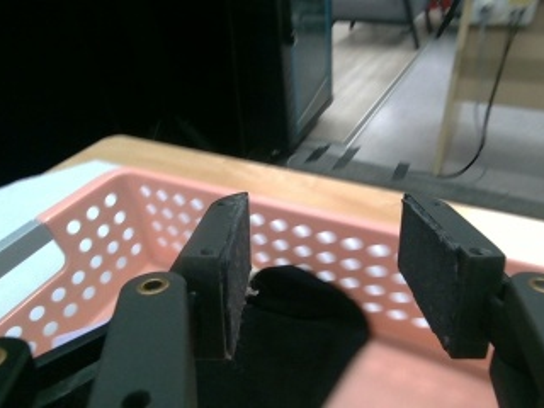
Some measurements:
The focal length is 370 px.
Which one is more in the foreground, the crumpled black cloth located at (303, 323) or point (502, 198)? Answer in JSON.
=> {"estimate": "crumpled black cloth located at (303, 323)"}
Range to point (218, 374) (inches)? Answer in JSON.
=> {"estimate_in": 8.7}
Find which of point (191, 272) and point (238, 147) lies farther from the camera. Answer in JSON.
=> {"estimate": "point (238, 147)"}
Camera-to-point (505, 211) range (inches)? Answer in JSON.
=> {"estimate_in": 49.6}
